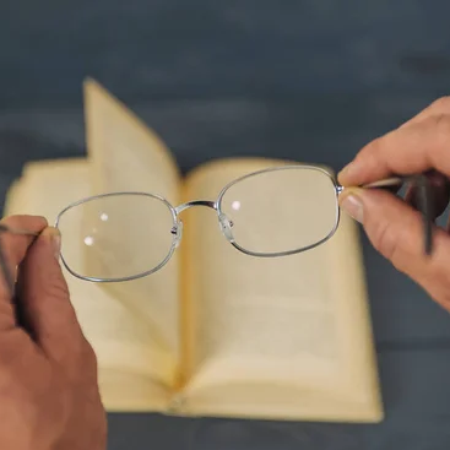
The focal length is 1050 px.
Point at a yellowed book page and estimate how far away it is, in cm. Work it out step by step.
Position in the image: (142, 215)
Edges: (96, 82), (174, 357)
Size in the image = √((174 - 96)² + (357 - 82)²) = 286 px
True size ≈ 14.8 cm
Depth = focal length · true size / size in the image = 1050 · 14.8 / 286 = 54.3 cm
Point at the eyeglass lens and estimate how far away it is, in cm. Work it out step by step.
Position in the image: (281, 210)
Edges: (223, 216), (337, 201)
Size in the image = √((337 - 223)² + (216 - 201)²) = 115 px
True size ≈ 6.3 cm
Depth = focal length · true size / size in the image = 1050 · 6.3 / 115 = 57.5 cm
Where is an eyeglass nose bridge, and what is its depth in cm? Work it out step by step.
Position in the image: (212, 206)
Edges: (175, 209), (233, 225)
Size in the image = √((233 - 175)² + (225 - 209)²) = 60 px
True size ≈ 3.0 cm
Depth = focal length · true size / size in the image = 1050 · 3.0 / 60 = 52.5 cm
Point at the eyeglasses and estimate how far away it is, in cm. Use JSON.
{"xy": [239, 217], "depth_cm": 55.1}
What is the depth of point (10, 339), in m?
0.41
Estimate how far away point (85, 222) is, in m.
0.53
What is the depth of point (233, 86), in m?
0.67
